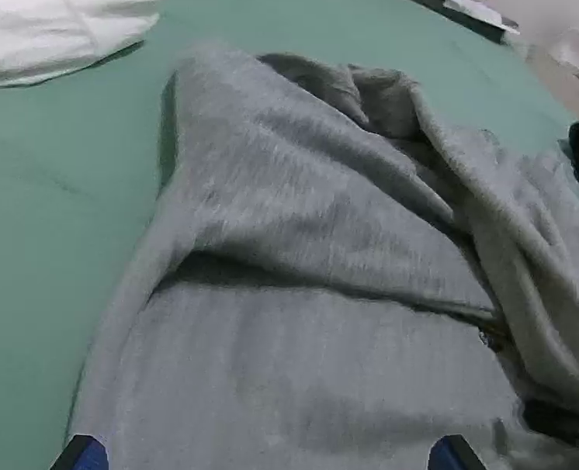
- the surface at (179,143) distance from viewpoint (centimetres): 23.6
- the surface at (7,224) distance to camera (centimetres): 20.3
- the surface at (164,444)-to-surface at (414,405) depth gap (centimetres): 5.7
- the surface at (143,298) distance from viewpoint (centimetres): 18.9
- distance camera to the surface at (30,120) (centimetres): 25.8
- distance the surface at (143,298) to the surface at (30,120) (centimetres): 15.6
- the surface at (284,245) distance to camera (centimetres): 22.2
